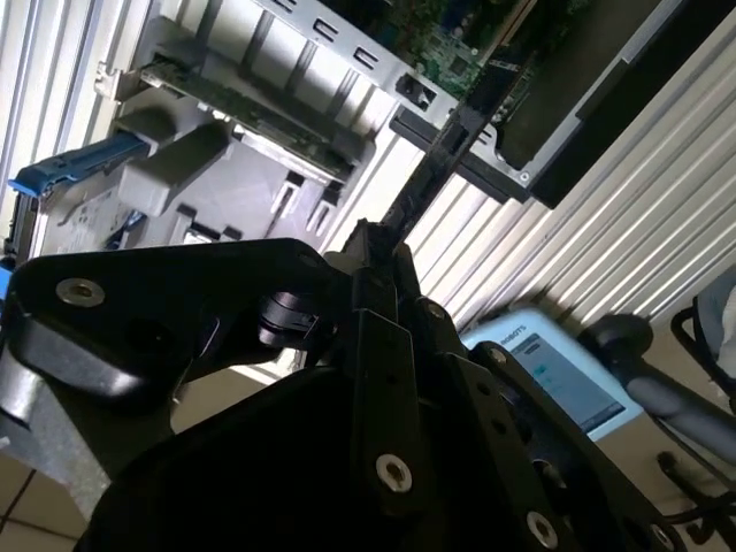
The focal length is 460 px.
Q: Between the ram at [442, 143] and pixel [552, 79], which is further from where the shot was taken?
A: pixel [552, 79]
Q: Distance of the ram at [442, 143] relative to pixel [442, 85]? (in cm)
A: 25.0
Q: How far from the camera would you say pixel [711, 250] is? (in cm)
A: 44.8
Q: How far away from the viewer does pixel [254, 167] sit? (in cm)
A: 40.9
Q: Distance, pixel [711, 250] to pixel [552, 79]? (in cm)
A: 26.2
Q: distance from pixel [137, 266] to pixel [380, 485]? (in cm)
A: 5.7
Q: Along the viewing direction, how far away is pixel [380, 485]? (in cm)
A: 6.0
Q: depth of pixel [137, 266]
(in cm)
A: 8.2
